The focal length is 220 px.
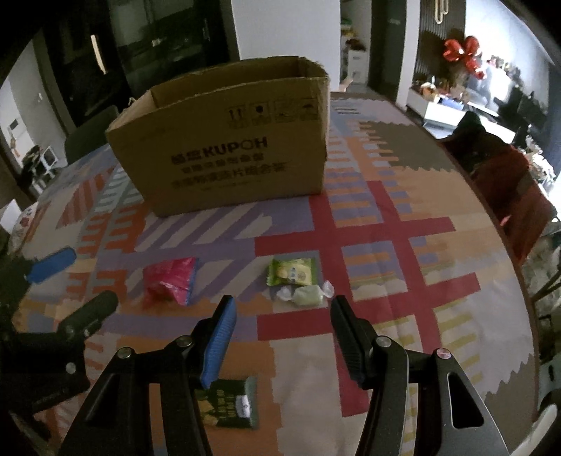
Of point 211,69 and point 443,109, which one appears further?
point 443,109

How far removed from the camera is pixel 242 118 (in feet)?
0.555

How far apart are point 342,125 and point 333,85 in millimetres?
1096

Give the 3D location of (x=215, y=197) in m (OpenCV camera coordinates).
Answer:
(-0.085, -0.054, 0.254)

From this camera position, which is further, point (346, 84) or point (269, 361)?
point (346, 84)

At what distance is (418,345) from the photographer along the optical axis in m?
0.161

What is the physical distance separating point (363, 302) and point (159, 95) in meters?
0.390

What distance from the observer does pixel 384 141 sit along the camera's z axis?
1.119 ft

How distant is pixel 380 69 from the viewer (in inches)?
84.06

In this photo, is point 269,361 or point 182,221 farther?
point 182,221

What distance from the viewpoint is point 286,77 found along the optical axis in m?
0.247

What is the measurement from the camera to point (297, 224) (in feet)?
0.814

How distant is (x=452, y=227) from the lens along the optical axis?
0.229m

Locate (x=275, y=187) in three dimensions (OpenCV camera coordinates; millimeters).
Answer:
(-9, -64, 251)

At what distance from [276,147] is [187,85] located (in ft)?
0.635

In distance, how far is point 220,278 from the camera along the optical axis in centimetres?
21.8

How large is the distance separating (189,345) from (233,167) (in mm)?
188
